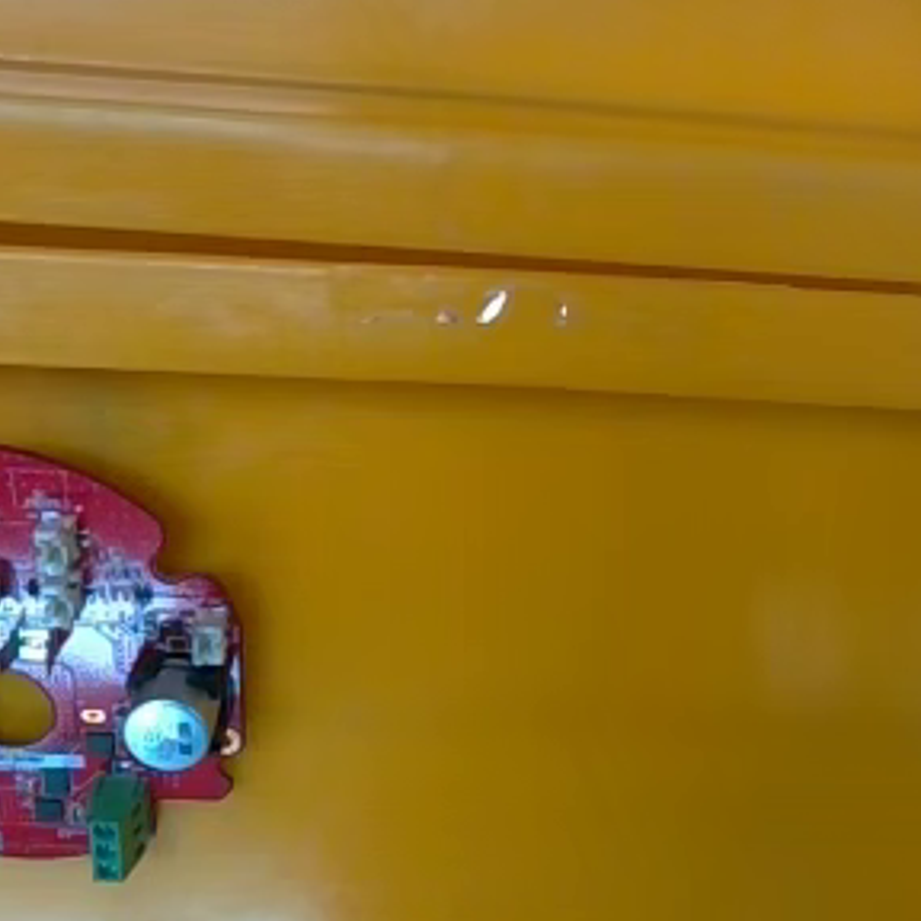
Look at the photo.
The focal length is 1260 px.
Question: As seen in the photo, which lies farther from the camera: the green connector block located at x=116, y=813 or the yellow bin? Tell me briefly.
Answer: The green connector block is more distant.

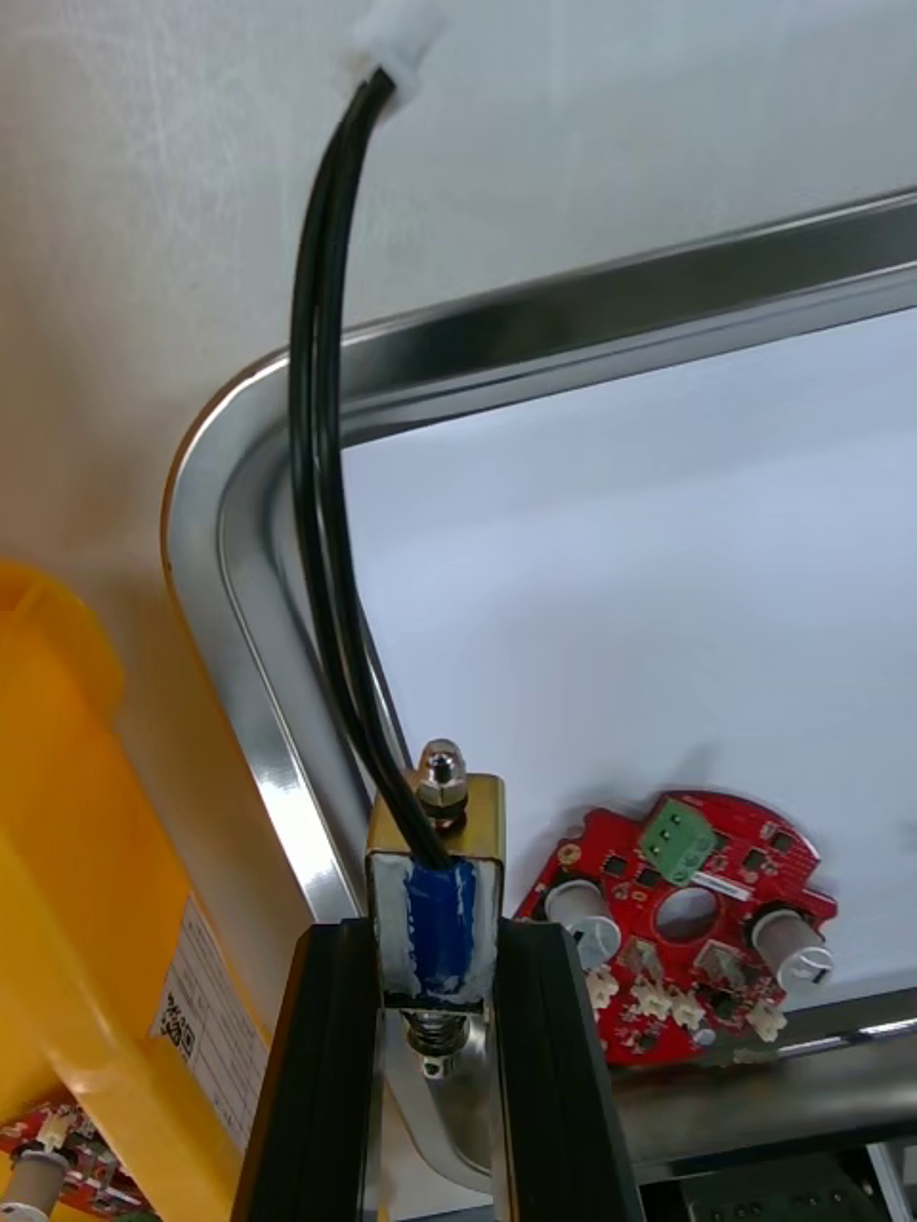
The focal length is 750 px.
Question: As seen in the photo, which lies farther from the camera: the red circuit board located at x=610, y=850 or the metal tray? Tell me briefly.
Answer: The red circuit board is more distant.

